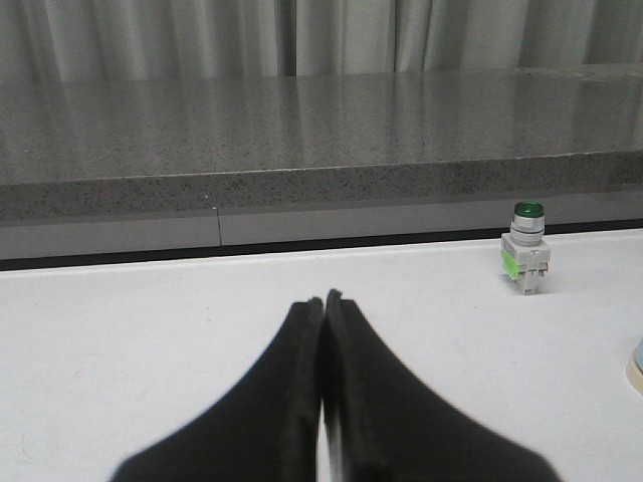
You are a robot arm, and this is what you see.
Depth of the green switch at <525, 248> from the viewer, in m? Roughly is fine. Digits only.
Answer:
0.43
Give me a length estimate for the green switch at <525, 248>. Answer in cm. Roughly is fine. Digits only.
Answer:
8
